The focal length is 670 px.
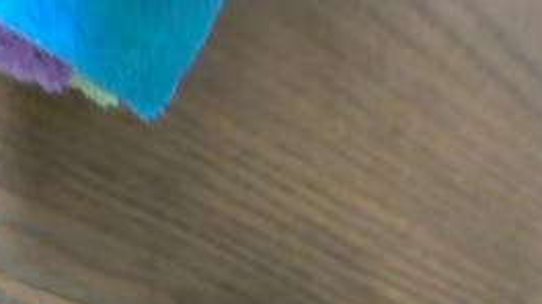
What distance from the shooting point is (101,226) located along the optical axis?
0.193m

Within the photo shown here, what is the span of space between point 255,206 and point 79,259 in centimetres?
6.1

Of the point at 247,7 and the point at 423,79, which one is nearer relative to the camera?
the point at 247,7

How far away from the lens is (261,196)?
0.722ft

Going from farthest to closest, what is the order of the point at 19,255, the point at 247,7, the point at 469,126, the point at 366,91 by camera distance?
the point at 469,126 → the point at 366,91 → the point at 247,7 → the point at 19,255

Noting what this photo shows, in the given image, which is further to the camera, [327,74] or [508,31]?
[508,31]

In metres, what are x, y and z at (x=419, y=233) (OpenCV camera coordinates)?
(0.054, 0.031, 0.253)

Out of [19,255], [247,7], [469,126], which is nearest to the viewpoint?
[19,255]

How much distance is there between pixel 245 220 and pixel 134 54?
86mm

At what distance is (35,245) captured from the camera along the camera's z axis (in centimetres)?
18.4

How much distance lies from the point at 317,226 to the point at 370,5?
0.077 m

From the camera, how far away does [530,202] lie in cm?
28.0

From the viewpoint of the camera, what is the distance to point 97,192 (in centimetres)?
19.3

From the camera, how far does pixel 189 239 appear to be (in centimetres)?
20.8

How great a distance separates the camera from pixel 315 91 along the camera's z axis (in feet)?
0.752

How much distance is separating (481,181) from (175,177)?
4.92 inches

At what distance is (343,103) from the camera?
235 mm

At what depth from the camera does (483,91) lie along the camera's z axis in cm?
26.5

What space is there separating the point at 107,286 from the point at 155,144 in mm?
45

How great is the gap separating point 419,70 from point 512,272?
92 millimetres

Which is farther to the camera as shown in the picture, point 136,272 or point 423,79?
point 423,79

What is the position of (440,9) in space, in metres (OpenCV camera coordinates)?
(0.058, -0.049, 0.254)

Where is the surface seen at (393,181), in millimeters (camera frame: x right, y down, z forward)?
(42, 11, 247)
